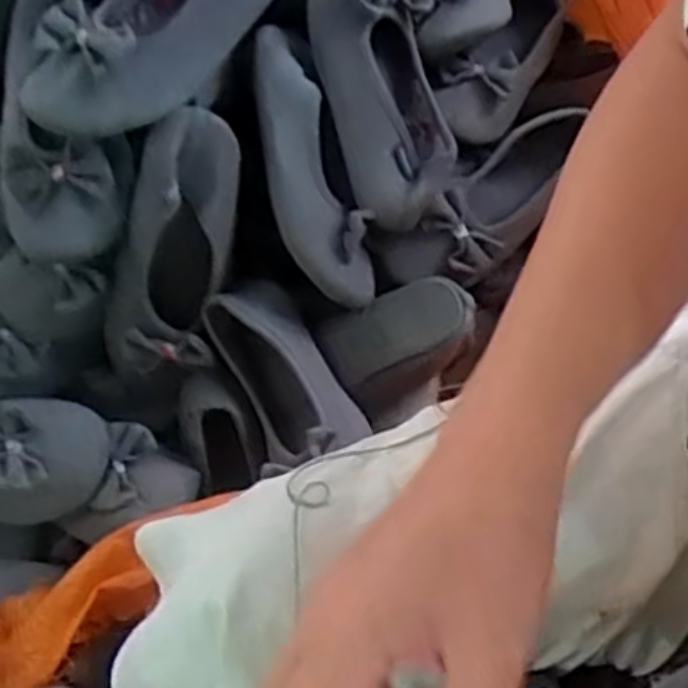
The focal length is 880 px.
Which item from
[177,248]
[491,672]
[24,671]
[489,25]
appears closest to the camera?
[491,672]

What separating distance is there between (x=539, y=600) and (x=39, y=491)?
0.541 metres

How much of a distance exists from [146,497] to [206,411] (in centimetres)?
8.6

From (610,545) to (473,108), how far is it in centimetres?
52.0

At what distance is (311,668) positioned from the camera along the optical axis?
0.880ft

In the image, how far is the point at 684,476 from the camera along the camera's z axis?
0.385 m

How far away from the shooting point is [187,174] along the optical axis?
0.742 m

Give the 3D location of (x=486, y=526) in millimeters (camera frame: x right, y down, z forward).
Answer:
(45, 58, 273)

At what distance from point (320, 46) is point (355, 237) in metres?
0.164

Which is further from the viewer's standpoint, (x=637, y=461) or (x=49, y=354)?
(x=49, y=354)

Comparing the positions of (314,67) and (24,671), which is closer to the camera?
(24,671)

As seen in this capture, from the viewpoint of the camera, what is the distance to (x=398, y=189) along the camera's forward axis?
73.0 cm

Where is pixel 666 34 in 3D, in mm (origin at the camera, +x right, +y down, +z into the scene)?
(131, -126, 354)

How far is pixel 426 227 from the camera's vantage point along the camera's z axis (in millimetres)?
728

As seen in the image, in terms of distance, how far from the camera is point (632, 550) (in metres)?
0.384

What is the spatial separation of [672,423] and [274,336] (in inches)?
15.49

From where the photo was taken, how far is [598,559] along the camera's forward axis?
385 millimetres

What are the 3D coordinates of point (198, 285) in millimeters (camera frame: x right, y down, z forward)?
(-117, -47, 740)

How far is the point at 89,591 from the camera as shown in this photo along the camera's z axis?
642 mm

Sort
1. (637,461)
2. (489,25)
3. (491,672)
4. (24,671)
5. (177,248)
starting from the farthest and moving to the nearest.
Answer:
(489,25) → (177,248) → (24,671) → (637,461) → (491,672)

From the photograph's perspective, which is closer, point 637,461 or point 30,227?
point 637,461

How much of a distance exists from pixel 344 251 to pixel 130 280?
0.598 feet

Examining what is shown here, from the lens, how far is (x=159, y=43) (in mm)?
712
